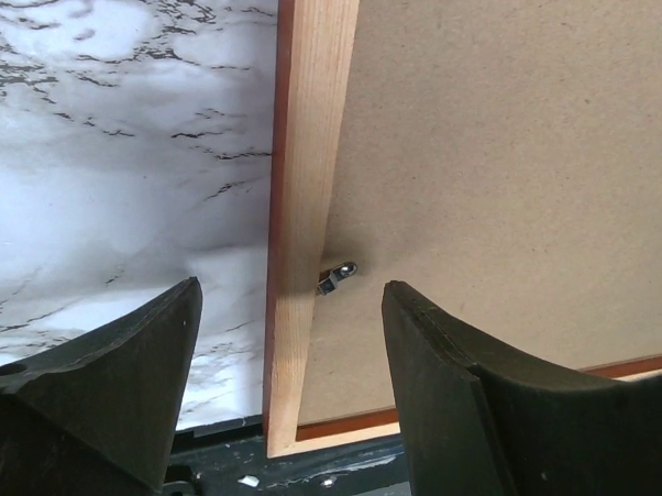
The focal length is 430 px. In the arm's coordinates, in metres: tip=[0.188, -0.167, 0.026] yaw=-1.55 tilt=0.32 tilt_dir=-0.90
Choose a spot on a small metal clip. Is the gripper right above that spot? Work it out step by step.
Small metal clip: at (330, 278)
Going straight down, the gripper lands at: (294, 291)
Gap right in the picture: about 0.014 m
Gap up in the picture: about -0.001 m
Picture right, in the arm's axes = (cos(yaw), sin(yaw)) = (cos(-1.55), sin(-1.55)) = (0.021, -1.000)
Picture up, in the arm's axes = (-sin(yaw), cos(yaw)) = (1.000, 0.021)
Move = gap right * picture right + gap up * picture up = 0.014 * (0.021, -1.000) + (-0.001) * (1.000, 0.021) = (-0.001, -0.014) m
New position = tip + move = (0.188, -0.167) + (-0.001, -0.014) = (0.187, -0.181) m
Length of the move = sqrt((-0.001)^2 + (-0.014)^2) = 0.014 m
Lined up (within 0.02 m)? 0.014 < 0.02, so yes
